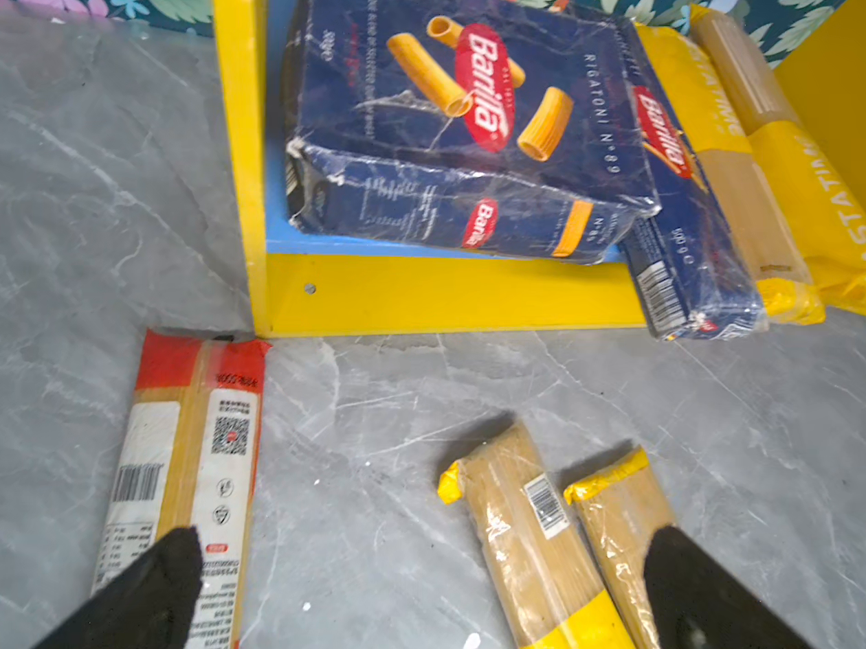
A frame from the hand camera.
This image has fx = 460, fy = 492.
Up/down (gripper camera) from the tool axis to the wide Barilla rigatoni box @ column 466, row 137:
up
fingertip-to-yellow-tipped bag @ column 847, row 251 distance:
39.2 centimetres
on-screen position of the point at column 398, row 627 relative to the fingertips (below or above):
below
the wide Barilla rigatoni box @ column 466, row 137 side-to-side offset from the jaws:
right: 2.2 centimetres
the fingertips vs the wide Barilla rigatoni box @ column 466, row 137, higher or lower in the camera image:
lower
